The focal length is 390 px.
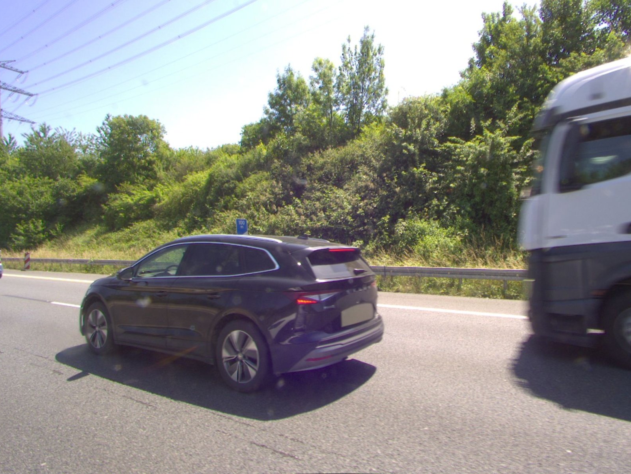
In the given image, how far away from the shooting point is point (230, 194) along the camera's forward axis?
2653cm

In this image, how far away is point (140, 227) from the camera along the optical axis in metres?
29.4

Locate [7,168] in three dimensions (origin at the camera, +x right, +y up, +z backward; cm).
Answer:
(-3970, 851, -5269)

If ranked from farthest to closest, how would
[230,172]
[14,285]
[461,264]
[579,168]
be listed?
[230,172], [14,285], [461,264], [579,168]

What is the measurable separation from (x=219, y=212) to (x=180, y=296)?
21.6 metres

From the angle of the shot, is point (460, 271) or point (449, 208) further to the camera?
point (449, 208)

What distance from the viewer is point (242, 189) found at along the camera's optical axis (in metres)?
25.7

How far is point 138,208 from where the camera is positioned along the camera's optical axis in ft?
106

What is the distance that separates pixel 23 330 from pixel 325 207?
1396 centimetres

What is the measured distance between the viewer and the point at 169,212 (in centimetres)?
2954

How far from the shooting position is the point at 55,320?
829 cm

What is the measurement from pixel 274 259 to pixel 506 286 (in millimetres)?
9170

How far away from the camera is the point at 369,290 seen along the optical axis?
4148mm

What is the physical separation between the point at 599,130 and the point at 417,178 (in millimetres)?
13182

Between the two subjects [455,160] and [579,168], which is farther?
[455,160]

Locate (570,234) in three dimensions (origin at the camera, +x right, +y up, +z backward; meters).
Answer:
(3.24, 0.03, -4.74)

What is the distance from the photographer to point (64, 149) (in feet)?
153

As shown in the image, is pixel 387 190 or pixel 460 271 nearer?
pixel 460 271

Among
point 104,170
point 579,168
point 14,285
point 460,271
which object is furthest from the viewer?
point 104,170

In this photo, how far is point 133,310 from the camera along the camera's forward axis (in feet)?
16.4

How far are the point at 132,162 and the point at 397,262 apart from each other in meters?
33.0

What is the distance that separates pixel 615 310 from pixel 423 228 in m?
10.9

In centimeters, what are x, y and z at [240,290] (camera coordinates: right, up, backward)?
(-76, -53, -401)
